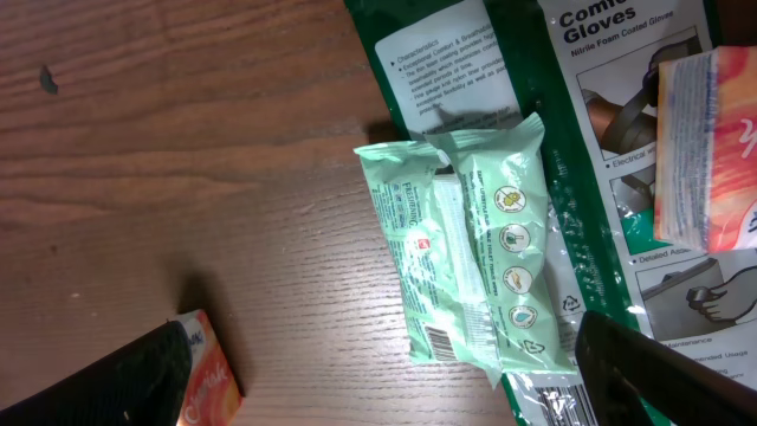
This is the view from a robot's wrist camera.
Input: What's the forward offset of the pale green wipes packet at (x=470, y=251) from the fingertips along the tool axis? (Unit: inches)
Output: approximately 3.1in
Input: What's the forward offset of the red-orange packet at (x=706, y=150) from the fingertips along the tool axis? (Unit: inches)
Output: approximately 2.5in
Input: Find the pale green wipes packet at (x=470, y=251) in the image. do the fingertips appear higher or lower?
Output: lower
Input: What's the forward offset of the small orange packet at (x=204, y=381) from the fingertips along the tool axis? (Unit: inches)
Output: approximately 3.6in
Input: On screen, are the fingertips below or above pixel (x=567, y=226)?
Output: below
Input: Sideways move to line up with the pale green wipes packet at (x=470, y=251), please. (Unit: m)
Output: right by 0.042m
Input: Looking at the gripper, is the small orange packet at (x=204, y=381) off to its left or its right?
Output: left
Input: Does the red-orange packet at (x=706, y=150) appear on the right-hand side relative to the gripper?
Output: yes
